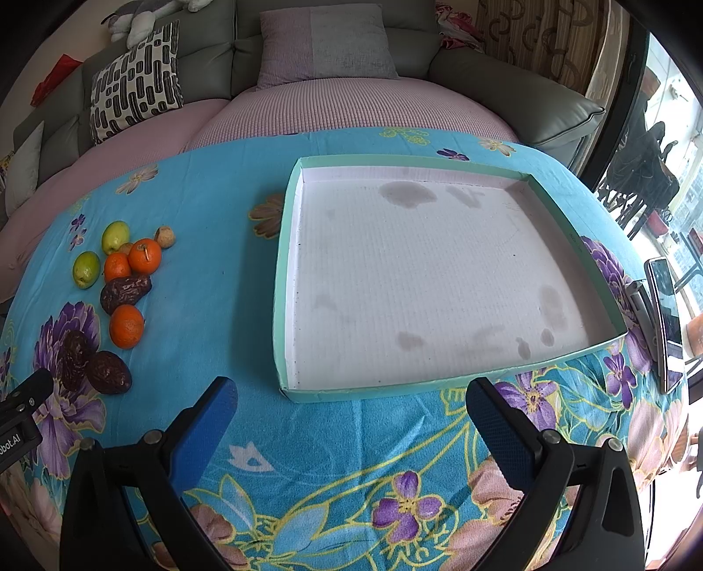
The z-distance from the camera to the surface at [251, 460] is 13.2 cm.
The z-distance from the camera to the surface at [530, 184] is 26.8 cm.
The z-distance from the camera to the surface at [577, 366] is 16.4 cm.
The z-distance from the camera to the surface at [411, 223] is 23.8 cm.
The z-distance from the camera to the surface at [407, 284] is 20.0 cm.
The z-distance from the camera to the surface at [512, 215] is 25.7 cm.
